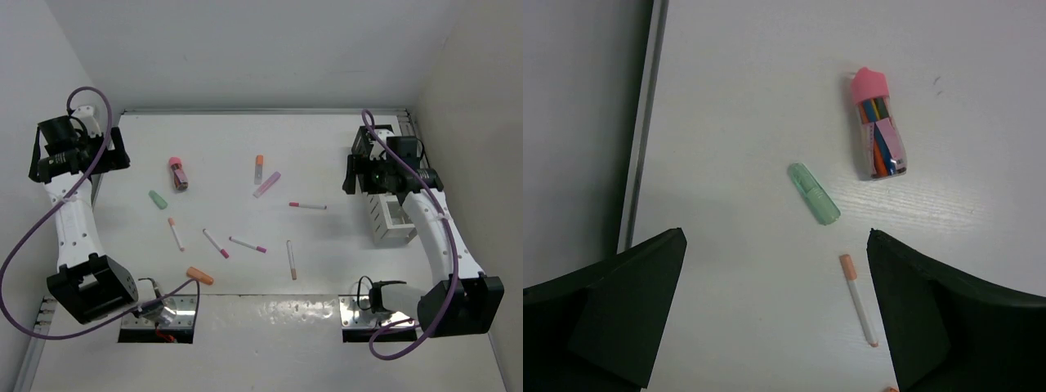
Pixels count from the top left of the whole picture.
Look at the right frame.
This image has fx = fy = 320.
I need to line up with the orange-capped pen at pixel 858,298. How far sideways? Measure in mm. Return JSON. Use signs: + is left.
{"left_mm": -97}
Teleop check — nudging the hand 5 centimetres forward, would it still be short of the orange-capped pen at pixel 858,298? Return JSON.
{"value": true}
